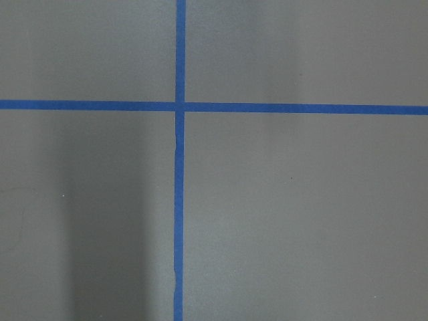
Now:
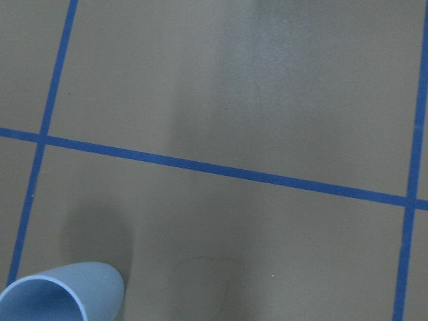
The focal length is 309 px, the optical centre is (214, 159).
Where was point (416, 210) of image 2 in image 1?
[185, 112]
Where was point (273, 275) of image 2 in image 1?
[64, 195]
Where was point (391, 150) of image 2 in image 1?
[156, 59]
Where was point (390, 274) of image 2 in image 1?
[169, 174]
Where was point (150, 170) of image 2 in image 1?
out of view
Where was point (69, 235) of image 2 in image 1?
out of view
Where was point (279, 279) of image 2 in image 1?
[71, 198]
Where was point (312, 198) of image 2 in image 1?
[89, 117]
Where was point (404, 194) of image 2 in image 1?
[174, 100]
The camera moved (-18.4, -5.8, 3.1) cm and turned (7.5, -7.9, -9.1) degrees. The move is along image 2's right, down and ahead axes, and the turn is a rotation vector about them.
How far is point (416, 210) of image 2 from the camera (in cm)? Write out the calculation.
Match in image 1: (185, 112)
Lens distortion: small
Corrected for the turn = (185, 112) rotated by (-7.5, 7.9, 9.1) degrees = (232, 152)
Shift in x = 232 - 416 = -184 px
Pixels from centre = 232 - 214 = 18 px
Depth = (focal length · move right - pixels from centre · move ahead) / shift = (309 · (-18.4) - 18 · 3.1) / (-184) = (-5685.6 - 55.8) / (-184) = -5741.4 / (-184) = 31.2 cm
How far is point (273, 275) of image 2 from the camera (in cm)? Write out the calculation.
Match in image 1: (64, 195)
Lens distortion: small
Corrected for the turn = (64, 195) rotated by (-7.5, 7.9, 9.1) degrees = (105, 213)
Shift in x = 105 - 273 = -168 px
Pixels from centre = 105 - 214 = -109 px
Depth = (focal length · move right - pixels from centre · move ahead) / shift = (309 · (-18.4) - (-109) · 3.1) / (-168) = (-5685.6 - (-337.9)) / (-168) = -5347.7 / (-168) = 31.8 cm
